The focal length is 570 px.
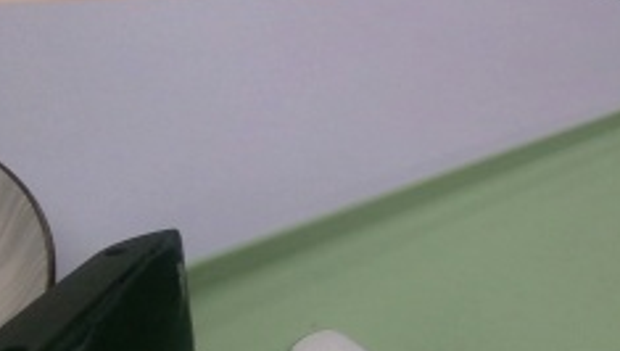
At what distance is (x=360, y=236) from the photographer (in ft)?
0.708

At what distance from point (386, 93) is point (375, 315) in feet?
0.538

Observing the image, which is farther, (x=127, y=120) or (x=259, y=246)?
(x=127, y=120)

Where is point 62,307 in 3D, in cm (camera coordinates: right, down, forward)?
(-2.6, 1.4, 6.5)

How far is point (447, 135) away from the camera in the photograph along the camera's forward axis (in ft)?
0.961

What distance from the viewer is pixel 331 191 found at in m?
0.242

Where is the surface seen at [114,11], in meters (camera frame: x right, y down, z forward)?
(-0.109, -0.092, 0.350)

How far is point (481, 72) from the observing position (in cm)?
36.2

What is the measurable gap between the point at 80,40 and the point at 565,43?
33.9 centimetres

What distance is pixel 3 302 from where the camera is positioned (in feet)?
0.512

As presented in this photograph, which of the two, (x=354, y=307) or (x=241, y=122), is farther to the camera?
(x=241, y=122)

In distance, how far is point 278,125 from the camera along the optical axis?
0.278 metres

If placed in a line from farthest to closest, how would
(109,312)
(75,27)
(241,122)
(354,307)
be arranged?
(75,27) → (241,122) → (354,307) → (109,312)

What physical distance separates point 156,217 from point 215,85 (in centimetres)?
10.3

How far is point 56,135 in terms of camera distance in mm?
248

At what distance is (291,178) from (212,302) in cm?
7.7

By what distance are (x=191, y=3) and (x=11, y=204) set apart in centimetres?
23.6

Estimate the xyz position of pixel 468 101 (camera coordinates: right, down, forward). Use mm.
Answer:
(92, -43, 328)

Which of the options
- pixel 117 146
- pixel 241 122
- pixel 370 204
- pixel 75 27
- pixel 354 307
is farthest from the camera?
pixel 75 27

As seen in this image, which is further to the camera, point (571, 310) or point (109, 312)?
point (571, 310)

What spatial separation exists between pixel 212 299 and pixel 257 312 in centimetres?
1.5

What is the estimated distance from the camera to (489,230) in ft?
0.750

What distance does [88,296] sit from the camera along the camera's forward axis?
6.7 centimetres
